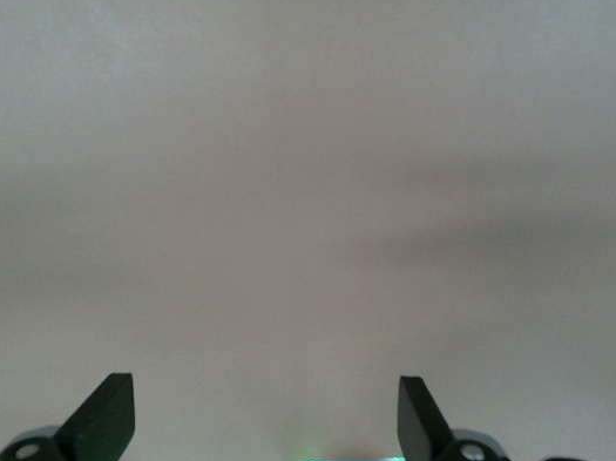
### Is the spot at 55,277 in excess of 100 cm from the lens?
no

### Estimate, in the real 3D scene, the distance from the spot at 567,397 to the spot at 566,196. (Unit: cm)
31.4 cm

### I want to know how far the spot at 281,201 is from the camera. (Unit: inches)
22.8 in

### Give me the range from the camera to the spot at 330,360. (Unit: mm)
654 mm

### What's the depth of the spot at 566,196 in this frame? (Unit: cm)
58.6 cm

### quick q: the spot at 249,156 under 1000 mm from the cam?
yes

